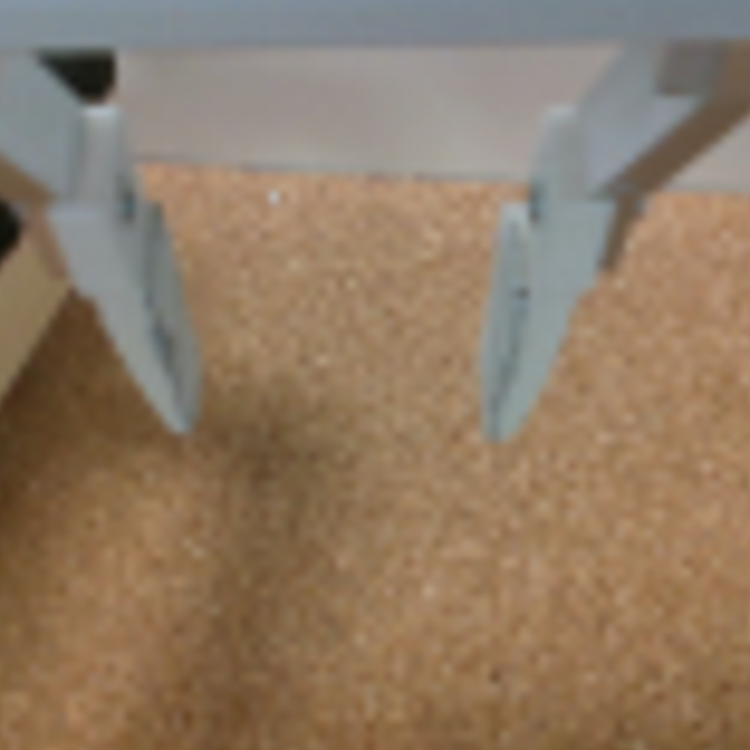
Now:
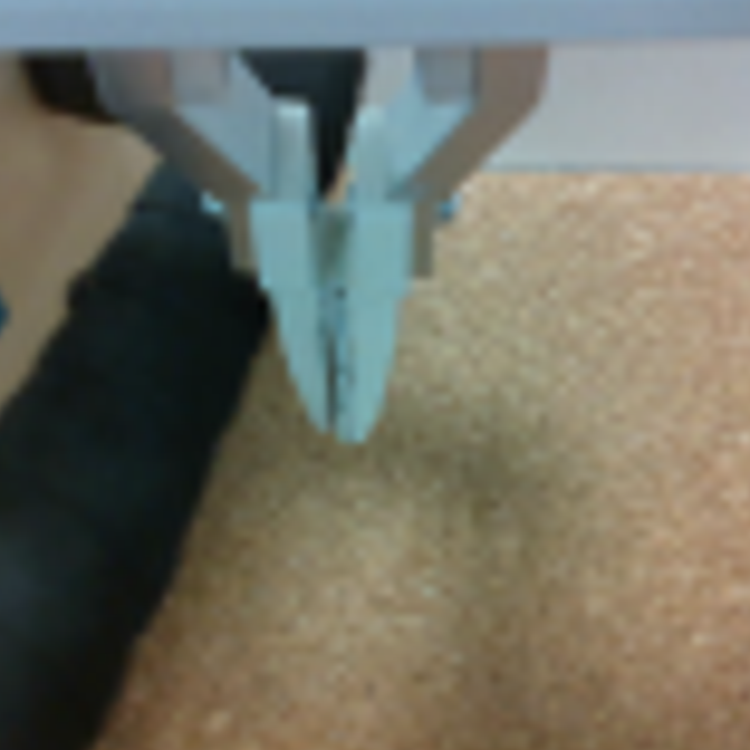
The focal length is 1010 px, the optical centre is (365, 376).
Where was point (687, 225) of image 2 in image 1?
[474, 228]
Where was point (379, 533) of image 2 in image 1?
[160, 502]
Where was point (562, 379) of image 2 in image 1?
[345, 364]
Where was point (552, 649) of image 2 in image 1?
[302, 601]
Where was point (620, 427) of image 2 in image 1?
[389, 407]
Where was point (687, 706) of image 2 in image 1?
[411, 647]
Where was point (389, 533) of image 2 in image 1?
[169, 502]
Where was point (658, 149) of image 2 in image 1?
[457, 159]
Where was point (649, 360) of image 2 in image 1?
[423, 348]
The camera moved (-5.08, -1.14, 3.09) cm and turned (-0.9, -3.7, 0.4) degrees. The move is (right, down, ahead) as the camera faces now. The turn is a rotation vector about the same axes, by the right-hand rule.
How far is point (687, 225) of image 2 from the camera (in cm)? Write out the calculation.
Match in image 1: (474, 228)
Lens distortion: small
Without the rotation = (474, 228) rotated by (0.9, 3.7, -0.4) degrees = (540, 209)
Shift in x = 540 - 687 = -147 px
Pixels from centre = 540 - 365 = 175 px
Depth = (focal length * move right - pixels from centre * move ahead) / shift = (1010 * (-5.08) - 175 * 3.09) / (-147) = (-5130.8 - 540.75) / (-147) = -5671.55 / (-147) = 38.6 cm
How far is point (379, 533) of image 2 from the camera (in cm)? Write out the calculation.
Match in image 1: (160, 502)
Lens distortion: small
Without the rotation = (160, 502) rotated by (0.9, 3.7, -0.4) degrees = (228, 486)
Shift in x = 228 - 379 = -151 px
Pixels from centre = 228 - 365 = -137 px
Depth = (focal length * move right - pixels from centre * move ahead) / shift = (1010 * (-5.08) - (-137) * 3.09) / (-151) = (-5130.8 - (-423.33)) / (-151) = -4707.47 / (-151) = 31.2 cm
